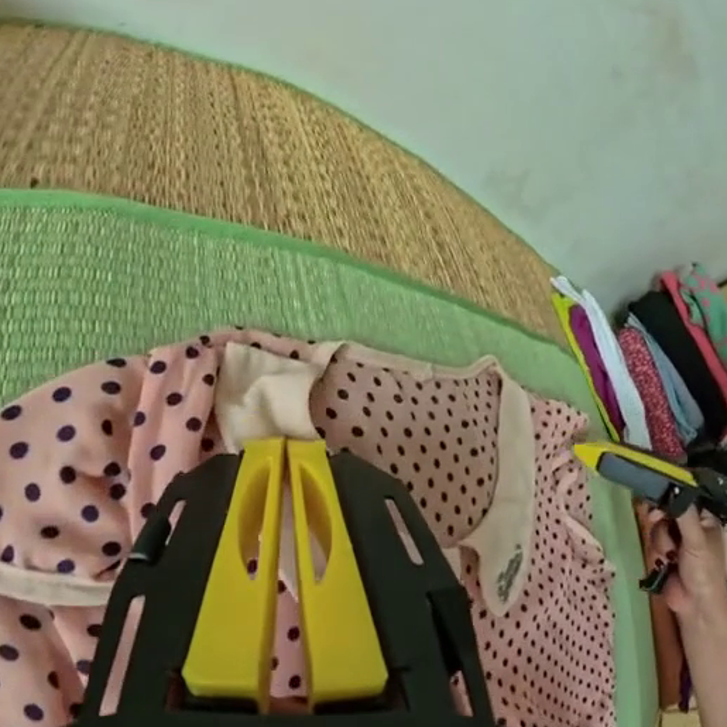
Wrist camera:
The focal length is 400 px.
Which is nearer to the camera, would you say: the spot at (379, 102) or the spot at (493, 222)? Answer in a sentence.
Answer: Comparing the spot at (379, 102) with the spot at (493, 222), the nearer to the camera is the spot at (379, 102).
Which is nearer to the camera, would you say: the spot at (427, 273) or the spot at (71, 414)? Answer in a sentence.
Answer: Comparing the spot at (427, 273) with the spot at (71, 414), the nearer to the camera is the spot at (71, 414).
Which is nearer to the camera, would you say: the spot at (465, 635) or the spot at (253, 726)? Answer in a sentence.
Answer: Comparing the spot at (465, 635) with the spot at (253, 726), the nearer to the camera is the spot at (253, 726).
